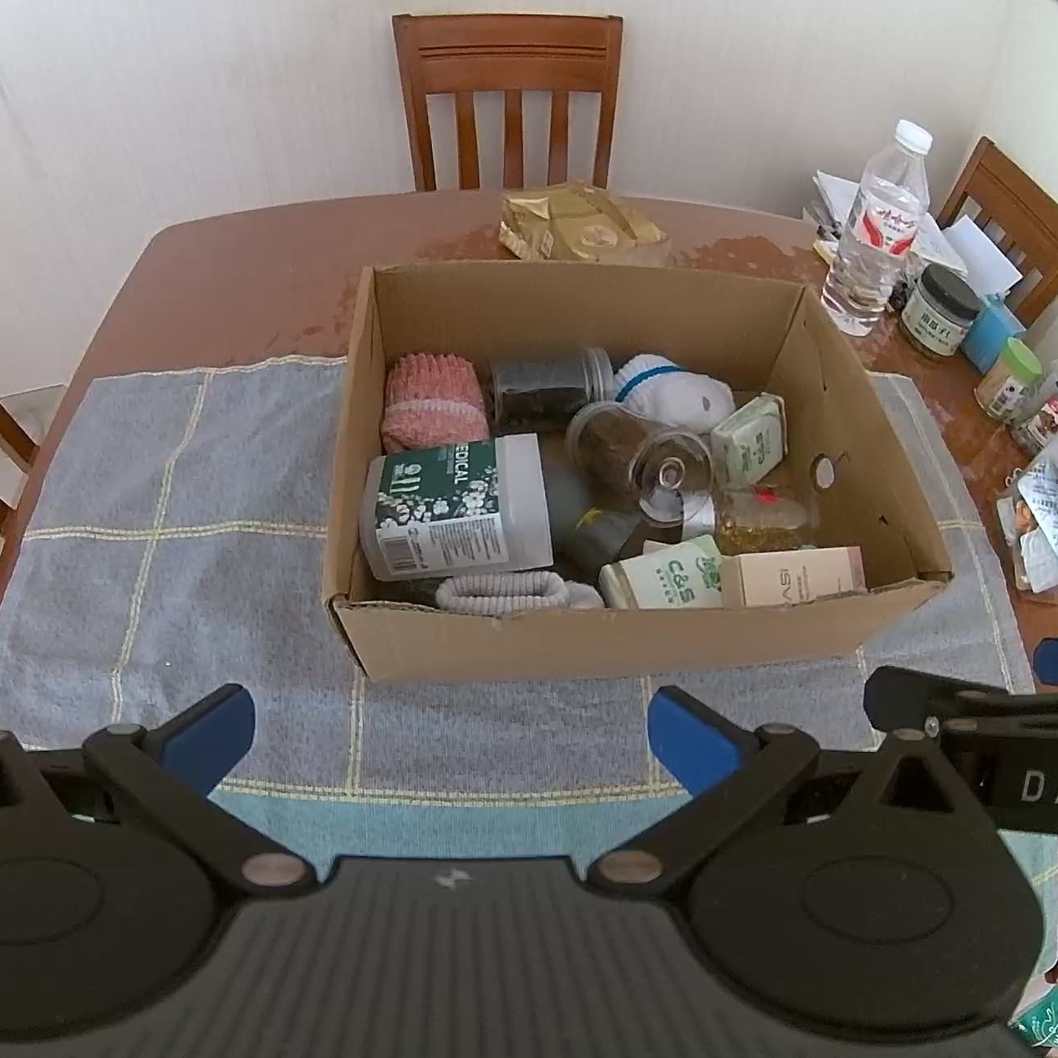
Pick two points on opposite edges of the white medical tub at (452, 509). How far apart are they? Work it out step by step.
True size ~ 6.3 cm
Opposite edges: (443, 445), (460, 575)
Size in pixels = sqrt((460 - 443)**2 + (575 - 445)**2) = 131 px
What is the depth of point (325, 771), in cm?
28.9
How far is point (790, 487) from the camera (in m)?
0.368
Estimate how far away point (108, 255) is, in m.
1.081
